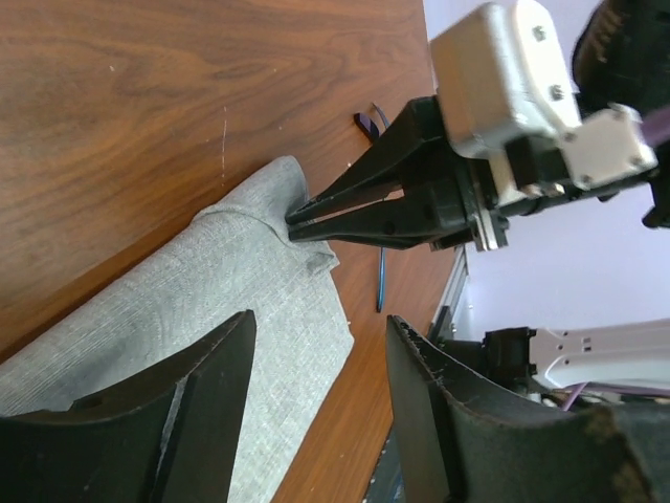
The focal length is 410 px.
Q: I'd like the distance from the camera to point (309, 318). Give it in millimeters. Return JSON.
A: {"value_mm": 282}
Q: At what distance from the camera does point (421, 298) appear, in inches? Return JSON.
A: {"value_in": 22.4}
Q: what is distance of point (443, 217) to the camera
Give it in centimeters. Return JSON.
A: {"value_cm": 17.8}
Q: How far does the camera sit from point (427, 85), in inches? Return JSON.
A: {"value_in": 24.5}
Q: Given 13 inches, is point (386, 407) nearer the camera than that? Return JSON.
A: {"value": false}
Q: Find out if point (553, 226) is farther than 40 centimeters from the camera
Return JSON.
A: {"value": true}
